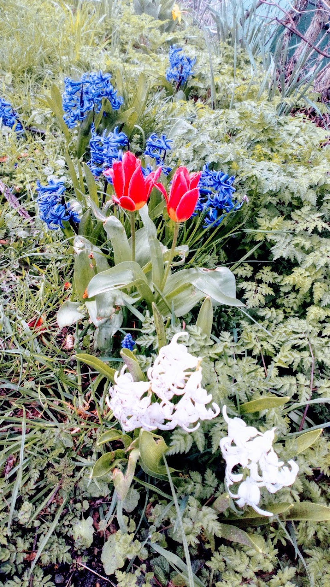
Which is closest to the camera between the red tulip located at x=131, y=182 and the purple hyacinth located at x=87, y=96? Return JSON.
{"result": "red tulip"}
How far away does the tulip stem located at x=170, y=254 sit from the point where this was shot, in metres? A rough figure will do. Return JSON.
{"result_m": 0.60}
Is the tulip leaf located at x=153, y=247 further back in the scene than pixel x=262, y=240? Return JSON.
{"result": false}
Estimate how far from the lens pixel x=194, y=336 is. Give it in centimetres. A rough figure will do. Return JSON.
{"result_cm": 52}
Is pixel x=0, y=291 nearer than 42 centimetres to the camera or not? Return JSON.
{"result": false}
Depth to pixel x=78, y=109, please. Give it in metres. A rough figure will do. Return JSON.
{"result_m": 0.80}
